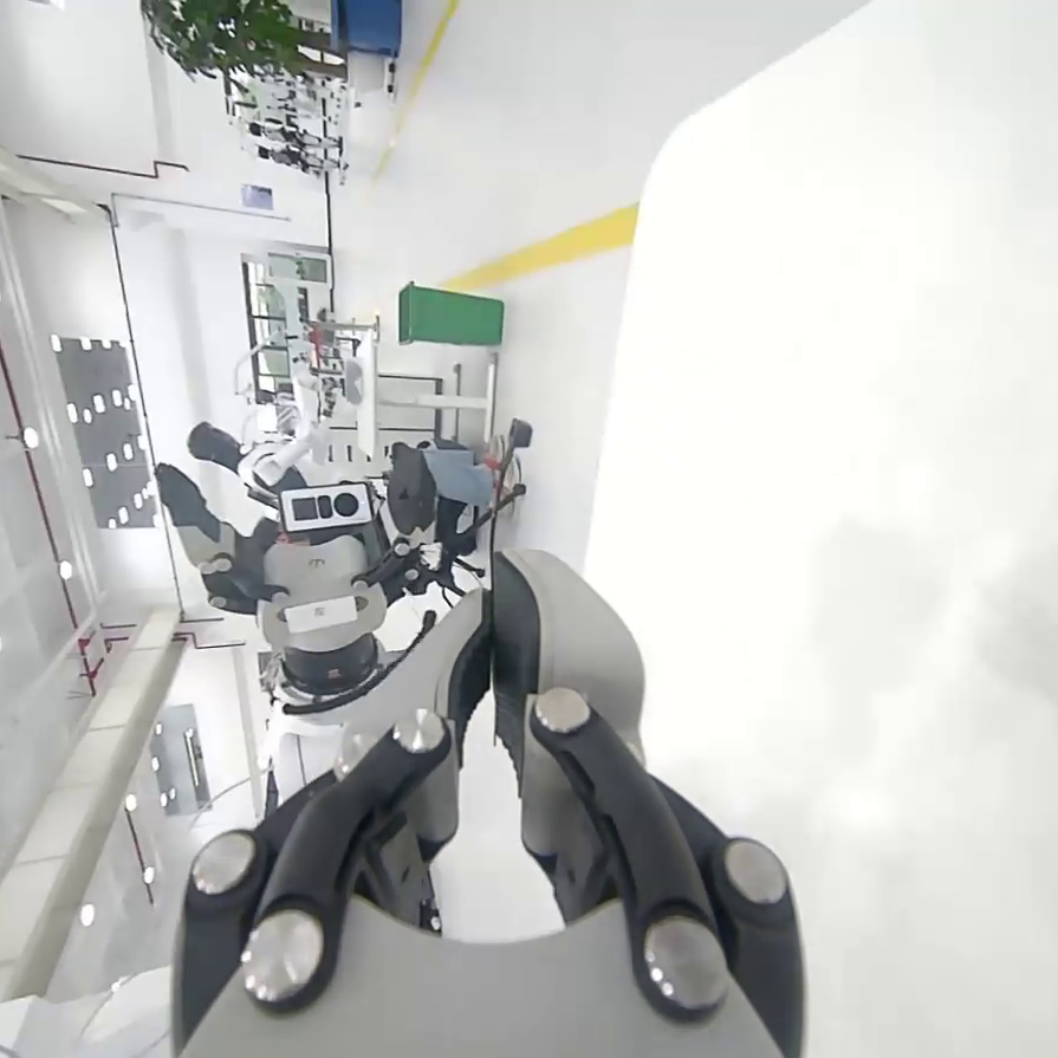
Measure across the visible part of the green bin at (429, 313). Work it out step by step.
True size ≈ 48.9 cm
Edges: (398, 313), (502, 316)
Size in the image = √((502 - 398)² + (316 - 313)²) = 104 px
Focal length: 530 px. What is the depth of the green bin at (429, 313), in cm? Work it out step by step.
Distance = focal length · true size / size in the image = 530 · 48.9 / 104 = 249.2 cm
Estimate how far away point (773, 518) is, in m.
0.319
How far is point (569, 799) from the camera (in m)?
0.084
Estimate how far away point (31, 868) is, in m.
4.680
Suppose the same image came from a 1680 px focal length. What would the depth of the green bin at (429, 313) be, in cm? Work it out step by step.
Distance = focal length · true size / size in the image = 1680 · 48.9 / 104 = 789.9 cm
